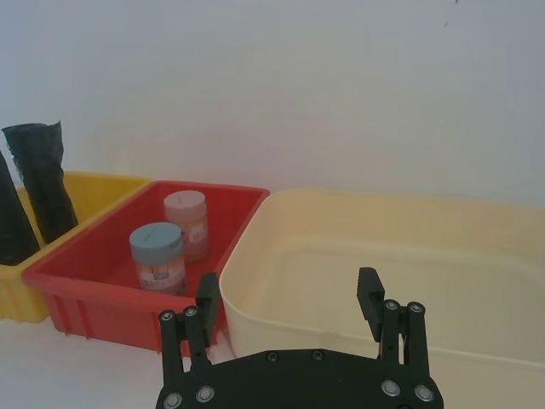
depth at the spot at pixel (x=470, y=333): 32.1 centimetres.
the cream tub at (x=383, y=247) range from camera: 44.5 centimetres.
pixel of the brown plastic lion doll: Brown plastic lion doll not visible.
